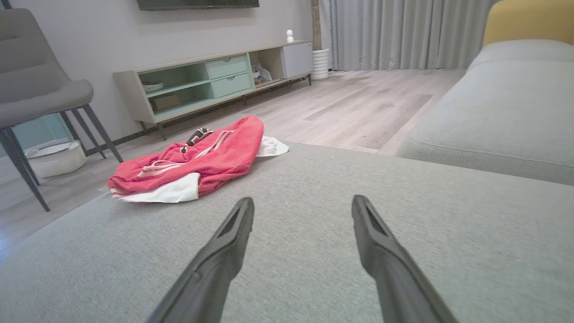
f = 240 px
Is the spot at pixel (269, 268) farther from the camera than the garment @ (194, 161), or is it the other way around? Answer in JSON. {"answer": "garment @ (194, 161)"}
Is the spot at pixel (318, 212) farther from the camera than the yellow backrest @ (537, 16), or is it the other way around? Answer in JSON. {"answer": "yellow backrest @ (537, 16)"}
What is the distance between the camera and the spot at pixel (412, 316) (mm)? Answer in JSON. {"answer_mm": 57}
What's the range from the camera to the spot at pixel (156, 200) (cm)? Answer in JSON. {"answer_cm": 33.8}
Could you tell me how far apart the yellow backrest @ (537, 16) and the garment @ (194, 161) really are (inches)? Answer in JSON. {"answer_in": 109.0}
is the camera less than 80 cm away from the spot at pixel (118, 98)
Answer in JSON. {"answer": false}
